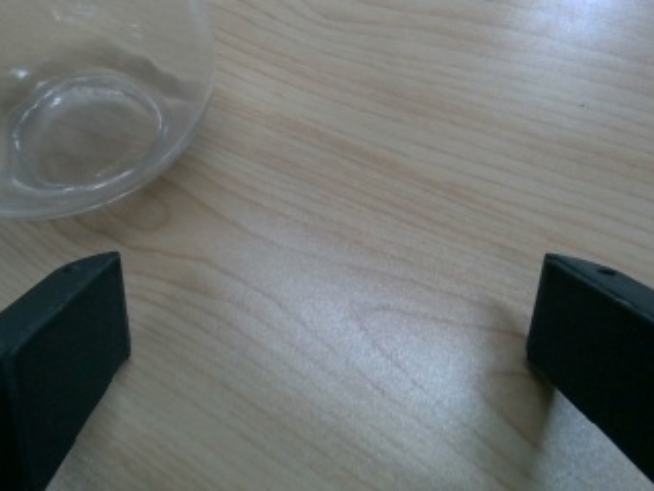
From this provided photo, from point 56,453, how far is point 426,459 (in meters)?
0.07

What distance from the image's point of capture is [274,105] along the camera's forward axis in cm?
13.5

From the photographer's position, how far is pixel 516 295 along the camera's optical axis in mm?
111

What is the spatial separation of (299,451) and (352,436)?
0.01 m

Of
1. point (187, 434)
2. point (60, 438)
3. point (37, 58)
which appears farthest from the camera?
point (37, 58)

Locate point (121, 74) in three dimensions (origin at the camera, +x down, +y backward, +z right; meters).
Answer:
(-0.053, -0.133, -0.064)

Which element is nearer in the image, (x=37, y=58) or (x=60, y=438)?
(x=60, y=438)

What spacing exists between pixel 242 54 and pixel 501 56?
0.09m

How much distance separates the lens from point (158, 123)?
4.97 inches

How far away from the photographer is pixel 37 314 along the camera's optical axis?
0.199ft

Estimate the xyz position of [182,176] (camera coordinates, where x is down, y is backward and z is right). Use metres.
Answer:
(-0.019, -0.121, -0.040)

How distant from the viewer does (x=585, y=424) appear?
98mm

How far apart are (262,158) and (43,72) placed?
7.6cm

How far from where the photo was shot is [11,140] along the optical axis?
119mm

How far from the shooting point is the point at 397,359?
0.10 meters

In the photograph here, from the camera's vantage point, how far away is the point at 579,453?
9.6cm

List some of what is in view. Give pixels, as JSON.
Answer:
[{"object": "clear glass jar", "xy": [27, 101]}]

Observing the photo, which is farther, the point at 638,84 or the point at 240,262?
the point at 638,84
